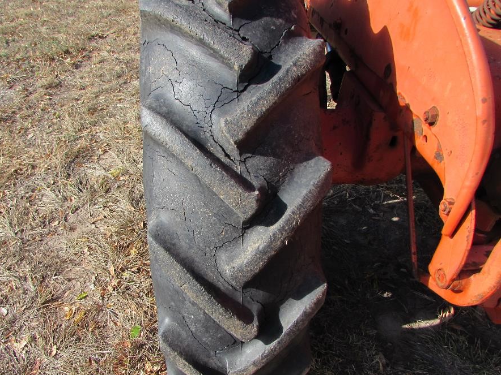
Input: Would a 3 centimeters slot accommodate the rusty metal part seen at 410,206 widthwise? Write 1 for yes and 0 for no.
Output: 1
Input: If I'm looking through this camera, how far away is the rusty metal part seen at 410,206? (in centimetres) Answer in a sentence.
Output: The distance between the lens and the rusty metal part seen at 410,206 is 106 centimeters.
